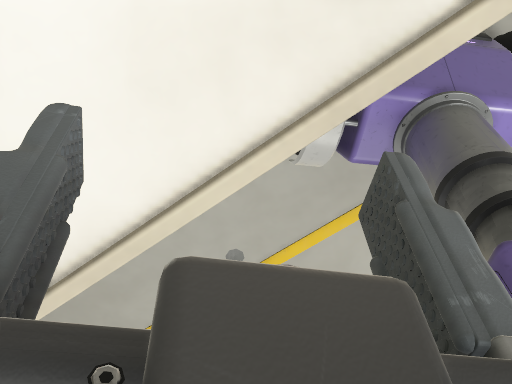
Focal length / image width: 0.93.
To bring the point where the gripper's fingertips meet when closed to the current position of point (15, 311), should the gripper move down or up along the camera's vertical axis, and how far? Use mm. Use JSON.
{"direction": "down", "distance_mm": 35}

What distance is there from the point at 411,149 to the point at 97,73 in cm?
65.6

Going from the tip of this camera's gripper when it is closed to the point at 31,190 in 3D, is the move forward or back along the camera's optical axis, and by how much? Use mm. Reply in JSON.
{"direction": "back", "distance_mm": 50}

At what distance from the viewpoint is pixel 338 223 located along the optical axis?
156.3 centimetres

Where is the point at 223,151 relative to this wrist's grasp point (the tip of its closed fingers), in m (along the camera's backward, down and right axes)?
(-0.319, -0.032, -0.025)

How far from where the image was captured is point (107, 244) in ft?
1.775

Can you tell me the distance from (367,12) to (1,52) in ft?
1.024

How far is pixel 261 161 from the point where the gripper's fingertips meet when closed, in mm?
311

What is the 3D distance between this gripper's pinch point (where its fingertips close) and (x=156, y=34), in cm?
28.7

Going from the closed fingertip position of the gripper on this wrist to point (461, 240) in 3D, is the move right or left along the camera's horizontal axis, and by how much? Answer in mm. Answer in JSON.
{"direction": "right", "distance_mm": 60}

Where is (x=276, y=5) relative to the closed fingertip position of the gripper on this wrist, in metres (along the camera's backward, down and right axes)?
(-0.238, -0.146, 0.025)

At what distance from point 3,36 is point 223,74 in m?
0.186

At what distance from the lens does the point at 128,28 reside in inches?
15.79

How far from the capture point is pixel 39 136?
0.410 ft

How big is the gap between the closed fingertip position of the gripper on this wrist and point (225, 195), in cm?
33.3

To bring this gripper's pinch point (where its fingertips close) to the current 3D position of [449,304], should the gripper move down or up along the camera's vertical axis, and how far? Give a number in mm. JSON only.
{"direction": "down", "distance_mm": 33}

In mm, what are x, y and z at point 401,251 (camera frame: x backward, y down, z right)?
(-135, 17, 41)

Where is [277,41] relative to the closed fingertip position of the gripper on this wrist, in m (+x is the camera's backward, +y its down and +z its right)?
(-0.256, -0.121, 0.026)

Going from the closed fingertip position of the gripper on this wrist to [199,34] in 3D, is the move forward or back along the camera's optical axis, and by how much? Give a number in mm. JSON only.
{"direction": "forward", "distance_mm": 249}

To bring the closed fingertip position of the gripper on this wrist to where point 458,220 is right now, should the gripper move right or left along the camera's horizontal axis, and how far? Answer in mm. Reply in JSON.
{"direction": "right", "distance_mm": 63}
